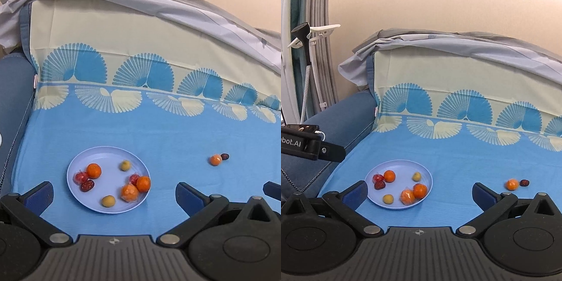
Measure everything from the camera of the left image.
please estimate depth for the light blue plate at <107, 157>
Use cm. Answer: 49.4 centimeters.
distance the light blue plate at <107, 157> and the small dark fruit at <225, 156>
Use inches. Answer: 15.3 inches.
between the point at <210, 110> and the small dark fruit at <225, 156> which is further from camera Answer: The point at <210, 110>.
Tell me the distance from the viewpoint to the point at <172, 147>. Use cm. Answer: 59.7 centimeters.
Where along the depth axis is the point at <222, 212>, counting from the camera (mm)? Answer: 81 millimeters.
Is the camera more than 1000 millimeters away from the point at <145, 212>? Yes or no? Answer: No.
